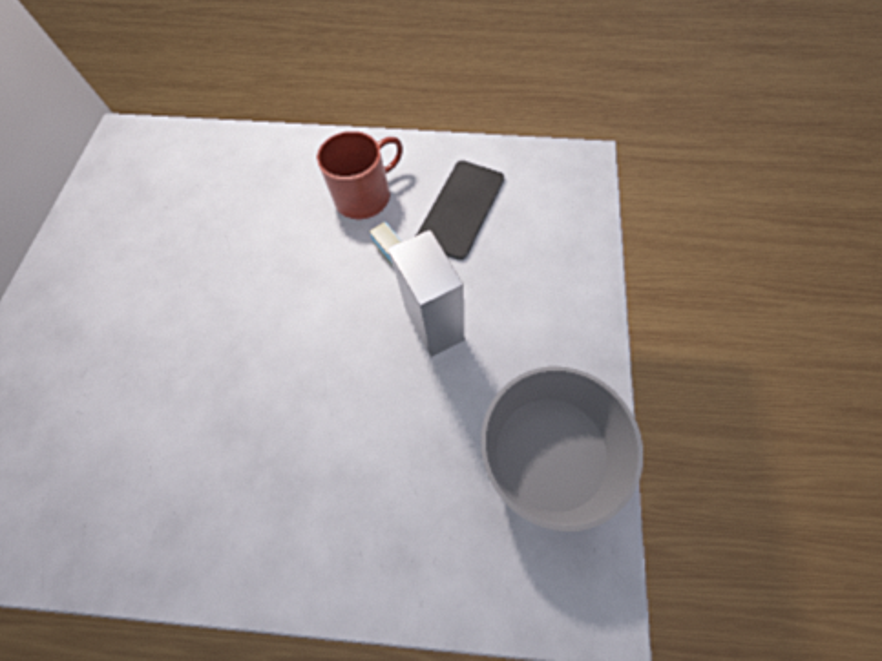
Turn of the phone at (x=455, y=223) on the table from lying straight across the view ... 66 degrees
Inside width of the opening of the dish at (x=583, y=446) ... 0.139 m
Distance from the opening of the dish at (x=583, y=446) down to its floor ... 0.057 m
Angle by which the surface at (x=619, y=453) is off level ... 75 degrees
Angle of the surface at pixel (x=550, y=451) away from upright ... 90 degrees
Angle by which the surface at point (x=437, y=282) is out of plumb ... 90 degrees
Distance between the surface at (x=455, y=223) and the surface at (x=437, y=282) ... 0.201 m
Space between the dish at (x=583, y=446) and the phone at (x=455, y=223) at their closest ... 0.185 m
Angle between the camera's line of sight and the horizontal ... 67 degrees
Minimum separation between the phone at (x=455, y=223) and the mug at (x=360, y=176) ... 0.058 m
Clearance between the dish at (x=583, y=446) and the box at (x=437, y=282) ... 0.082 m
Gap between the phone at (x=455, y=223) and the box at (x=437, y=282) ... 0.052 m
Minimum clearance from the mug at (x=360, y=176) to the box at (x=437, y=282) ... 0.144 m
